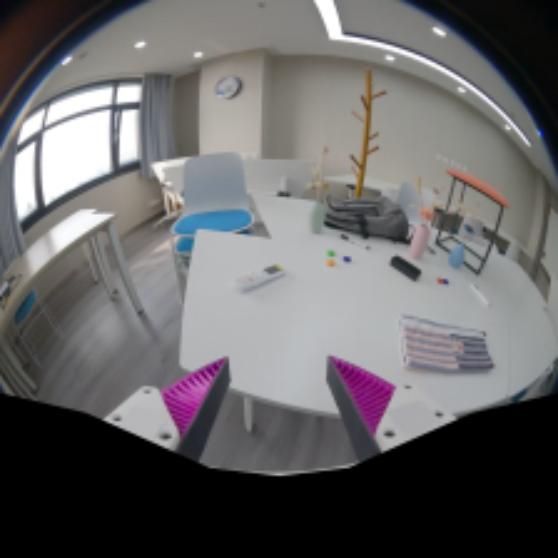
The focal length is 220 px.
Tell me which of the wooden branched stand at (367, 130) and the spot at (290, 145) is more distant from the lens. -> spot at (290, 145)
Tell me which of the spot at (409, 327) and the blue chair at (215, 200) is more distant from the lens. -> blue chair at (215, 200)
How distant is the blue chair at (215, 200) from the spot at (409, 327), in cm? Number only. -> 128.4
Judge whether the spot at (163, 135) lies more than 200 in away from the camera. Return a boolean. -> false
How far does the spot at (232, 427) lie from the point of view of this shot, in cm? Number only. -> 95.9
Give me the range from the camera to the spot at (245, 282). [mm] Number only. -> 609
